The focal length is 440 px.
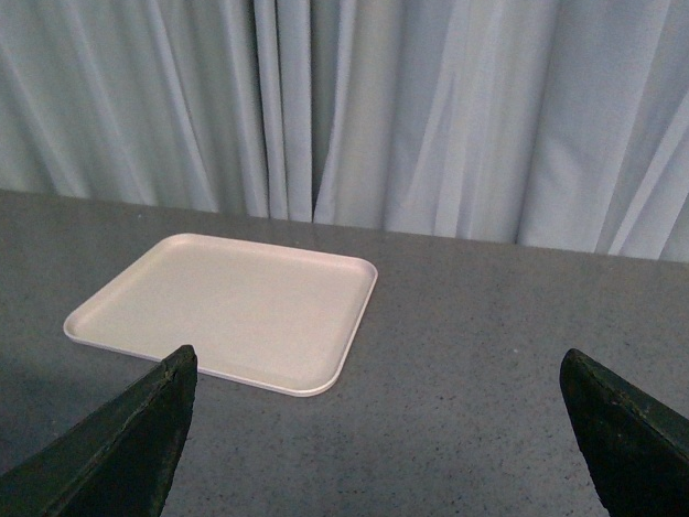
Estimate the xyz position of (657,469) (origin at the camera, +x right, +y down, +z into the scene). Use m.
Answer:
(0.052, 0.035, 0.072)

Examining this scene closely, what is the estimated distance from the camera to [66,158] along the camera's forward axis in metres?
0.755

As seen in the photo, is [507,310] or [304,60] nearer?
[507,310]

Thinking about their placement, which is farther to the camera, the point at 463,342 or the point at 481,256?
the point at 481,256

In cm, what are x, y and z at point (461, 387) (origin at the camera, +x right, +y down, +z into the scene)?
(10.7, 11.8, 40.0)

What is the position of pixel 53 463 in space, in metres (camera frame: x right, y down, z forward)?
(-0.043, 0.030, 0.064)

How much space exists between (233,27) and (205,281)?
318 mm

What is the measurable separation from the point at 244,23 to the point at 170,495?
0.518 meters

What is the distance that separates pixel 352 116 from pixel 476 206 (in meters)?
0.212

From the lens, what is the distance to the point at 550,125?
52.3cm

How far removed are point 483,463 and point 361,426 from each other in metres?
0.100

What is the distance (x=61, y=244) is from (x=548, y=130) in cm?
68.9

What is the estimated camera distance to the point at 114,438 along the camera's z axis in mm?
69

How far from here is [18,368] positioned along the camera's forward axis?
42.7 cm

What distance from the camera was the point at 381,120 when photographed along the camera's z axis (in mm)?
586

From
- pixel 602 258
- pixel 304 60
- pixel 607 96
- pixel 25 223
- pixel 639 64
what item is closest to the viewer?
pixel 639 64

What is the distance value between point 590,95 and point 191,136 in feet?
1.728

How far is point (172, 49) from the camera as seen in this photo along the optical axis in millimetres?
587

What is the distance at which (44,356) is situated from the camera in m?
0.441

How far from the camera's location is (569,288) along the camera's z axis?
1.751ft

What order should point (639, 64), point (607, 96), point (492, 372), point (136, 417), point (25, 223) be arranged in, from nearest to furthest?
point (136, 417) → point (492, 372) → point (639, 64) → point (607, 96) → point (25, 223)

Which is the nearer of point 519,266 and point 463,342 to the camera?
point 463,342

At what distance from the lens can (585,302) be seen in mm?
509
